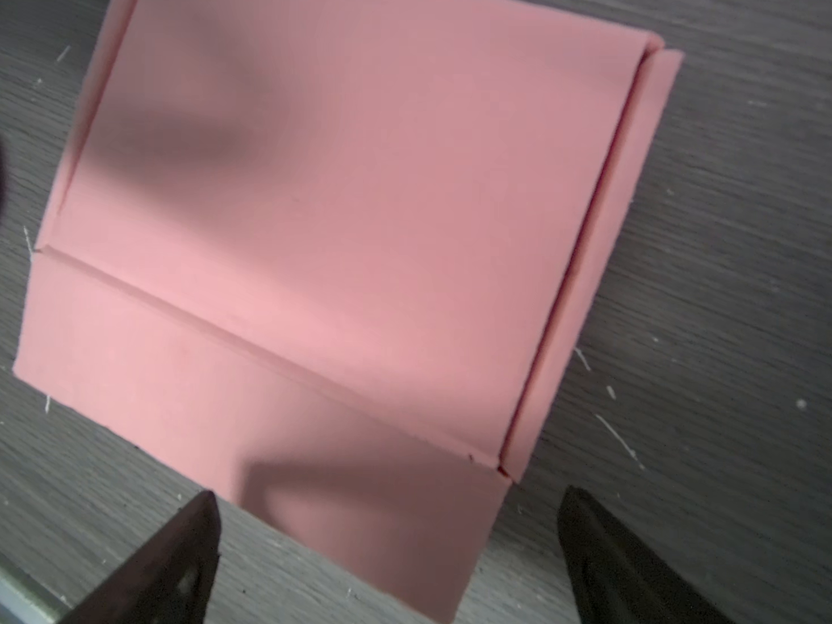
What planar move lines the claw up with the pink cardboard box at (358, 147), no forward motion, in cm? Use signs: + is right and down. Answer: -1.1, -7.5
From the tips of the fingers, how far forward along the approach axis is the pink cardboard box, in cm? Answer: 3.7
